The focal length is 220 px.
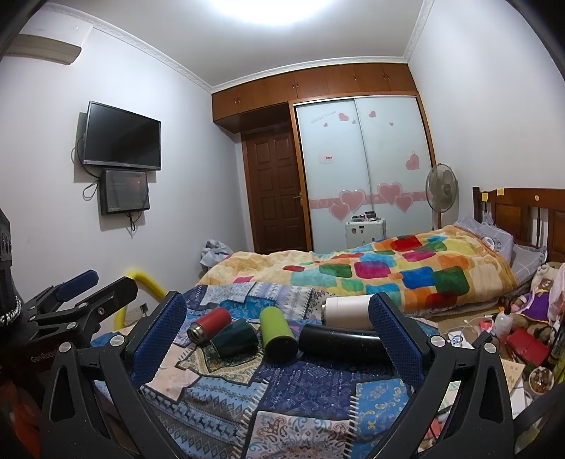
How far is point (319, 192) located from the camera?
2311mm

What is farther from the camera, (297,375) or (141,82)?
(141,82)

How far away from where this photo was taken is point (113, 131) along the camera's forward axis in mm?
1033

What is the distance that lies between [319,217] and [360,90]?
1572 mm

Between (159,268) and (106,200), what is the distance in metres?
0.703

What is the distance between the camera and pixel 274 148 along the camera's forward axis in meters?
2.944

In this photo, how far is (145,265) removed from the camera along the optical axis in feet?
4.598

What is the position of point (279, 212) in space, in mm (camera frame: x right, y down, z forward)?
(44, -310, 3071)

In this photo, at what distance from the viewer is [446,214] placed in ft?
5.728

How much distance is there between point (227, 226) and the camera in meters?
2.730

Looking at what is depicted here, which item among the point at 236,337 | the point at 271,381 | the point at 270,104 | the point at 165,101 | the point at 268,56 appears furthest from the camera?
the point at 270,104

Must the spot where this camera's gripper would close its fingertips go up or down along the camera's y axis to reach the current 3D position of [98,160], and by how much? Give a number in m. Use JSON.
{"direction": "up", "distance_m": 0.486}

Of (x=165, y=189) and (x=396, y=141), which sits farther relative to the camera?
(x=396, y=141)

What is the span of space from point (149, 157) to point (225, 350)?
1.551 m

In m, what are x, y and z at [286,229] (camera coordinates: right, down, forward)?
(0.138, -0.067, 3.078)

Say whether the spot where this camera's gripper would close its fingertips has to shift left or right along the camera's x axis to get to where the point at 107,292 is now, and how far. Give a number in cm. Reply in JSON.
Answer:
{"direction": "left", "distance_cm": 11.8}

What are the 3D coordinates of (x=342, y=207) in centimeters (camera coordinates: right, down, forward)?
(70.7, -28.5, 226.1)

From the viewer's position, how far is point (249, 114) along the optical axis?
2422mm

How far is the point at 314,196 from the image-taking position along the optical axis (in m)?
2.335

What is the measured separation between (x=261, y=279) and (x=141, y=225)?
1.106m

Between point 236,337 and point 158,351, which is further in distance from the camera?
point 236,337

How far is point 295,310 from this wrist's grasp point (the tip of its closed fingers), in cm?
63.9

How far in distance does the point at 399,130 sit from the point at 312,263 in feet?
6.254

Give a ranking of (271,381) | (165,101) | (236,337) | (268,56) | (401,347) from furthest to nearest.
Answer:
1. (268,56)
2. (165,101)
3. (236,337)
4. (271,381)
5. (401,347)

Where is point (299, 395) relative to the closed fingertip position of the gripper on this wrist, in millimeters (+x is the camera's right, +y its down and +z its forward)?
(35, 216, 145)

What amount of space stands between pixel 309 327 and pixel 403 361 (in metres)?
0.350

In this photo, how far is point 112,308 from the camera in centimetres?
11.0
